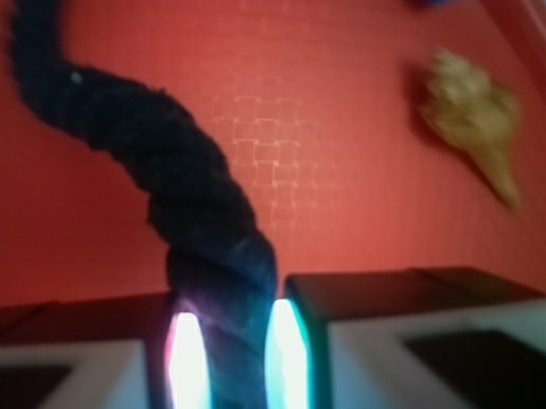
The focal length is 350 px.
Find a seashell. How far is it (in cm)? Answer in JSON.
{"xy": [475, 118], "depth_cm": 12.0}
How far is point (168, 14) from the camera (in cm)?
12.5
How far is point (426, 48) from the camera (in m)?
0.14
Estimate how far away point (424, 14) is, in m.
0.14
